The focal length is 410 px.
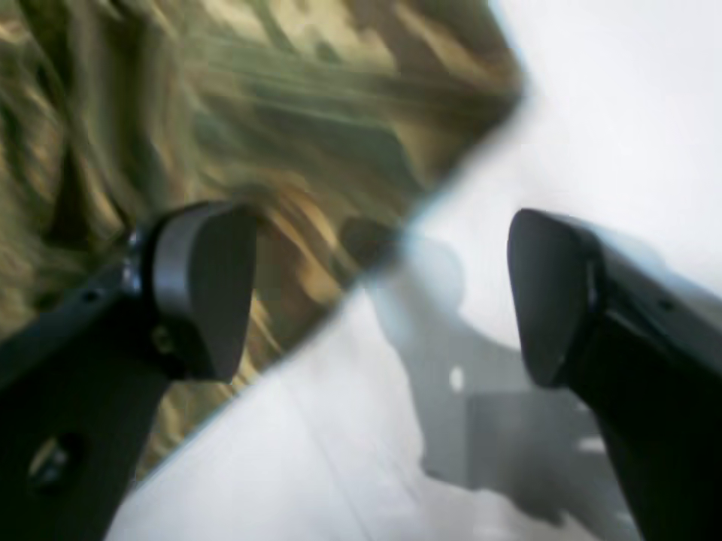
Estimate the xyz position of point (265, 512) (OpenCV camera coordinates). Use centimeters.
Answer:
(-4.8, 12.4, 21.1)

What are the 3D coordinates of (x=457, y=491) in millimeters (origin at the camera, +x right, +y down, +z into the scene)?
(31, 71, 131)

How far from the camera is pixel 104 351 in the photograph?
0.222 feet

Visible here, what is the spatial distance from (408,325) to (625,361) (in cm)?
7.4

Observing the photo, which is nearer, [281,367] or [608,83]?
[608,83]

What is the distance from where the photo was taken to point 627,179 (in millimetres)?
87

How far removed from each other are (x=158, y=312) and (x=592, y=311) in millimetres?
75

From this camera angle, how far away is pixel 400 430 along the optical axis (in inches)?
5.62

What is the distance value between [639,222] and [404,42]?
0.255ft

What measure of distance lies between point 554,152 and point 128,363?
0.099 m

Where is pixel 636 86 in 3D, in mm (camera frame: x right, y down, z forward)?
(58, -39, 83)

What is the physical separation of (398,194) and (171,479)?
26.8 centimetres

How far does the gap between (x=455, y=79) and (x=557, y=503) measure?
0.118m

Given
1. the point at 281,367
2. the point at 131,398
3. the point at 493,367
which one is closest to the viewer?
the point at 131,398

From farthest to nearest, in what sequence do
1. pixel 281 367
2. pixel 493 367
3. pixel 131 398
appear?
pixel 281 367 > pixel 493 367 > pixel 131 398

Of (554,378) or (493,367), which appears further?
(493,367)

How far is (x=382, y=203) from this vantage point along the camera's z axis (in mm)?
130

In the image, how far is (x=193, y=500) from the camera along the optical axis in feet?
0.873

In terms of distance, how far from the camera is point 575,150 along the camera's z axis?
9.3 centimetres

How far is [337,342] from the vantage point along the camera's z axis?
0.155 m

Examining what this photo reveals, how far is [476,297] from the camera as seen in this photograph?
115 mm

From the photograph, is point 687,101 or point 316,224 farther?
point 316,224

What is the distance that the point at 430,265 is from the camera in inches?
4.85
